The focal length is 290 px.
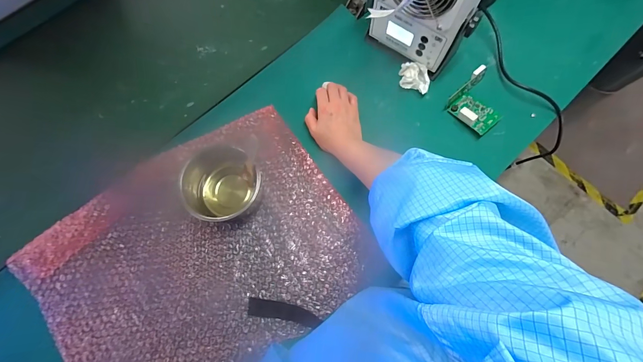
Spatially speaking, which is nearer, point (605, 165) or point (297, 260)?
point (297, 260)

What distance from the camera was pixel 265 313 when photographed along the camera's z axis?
45.9 cm

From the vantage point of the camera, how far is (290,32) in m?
0.616

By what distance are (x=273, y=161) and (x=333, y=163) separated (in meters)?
0.107

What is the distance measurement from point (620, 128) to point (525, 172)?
1.916 feet

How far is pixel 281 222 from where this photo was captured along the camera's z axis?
496 millimetres

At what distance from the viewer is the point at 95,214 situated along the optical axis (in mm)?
487

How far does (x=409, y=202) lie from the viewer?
281 mm

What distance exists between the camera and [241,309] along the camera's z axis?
18.07 inches

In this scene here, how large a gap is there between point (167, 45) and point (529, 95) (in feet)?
2.367

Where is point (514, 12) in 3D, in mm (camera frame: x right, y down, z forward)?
(417, -365, 636)

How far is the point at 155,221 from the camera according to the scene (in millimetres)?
505

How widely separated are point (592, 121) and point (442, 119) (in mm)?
1557

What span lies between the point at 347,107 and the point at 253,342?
0.411 meters

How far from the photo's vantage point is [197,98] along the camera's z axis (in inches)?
22.96

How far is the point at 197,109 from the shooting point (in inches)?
22.63

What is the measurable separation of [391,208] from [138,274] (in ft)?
1.416

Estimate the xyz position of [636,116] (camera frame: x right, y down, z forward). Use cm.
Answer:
(156.3, -32.0, 146.0)

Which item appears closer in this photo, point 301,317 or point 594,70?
point 301,317

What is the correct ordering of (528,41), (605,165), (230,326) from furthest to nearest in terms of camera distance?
(605,165)
(528,41)
(230,326)

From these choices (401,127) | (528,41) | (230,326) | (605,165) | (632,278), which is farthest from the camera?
(605,165)

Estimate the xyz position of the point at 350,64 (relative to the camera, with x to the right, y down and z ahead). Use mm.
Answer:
(58, -235, 592)
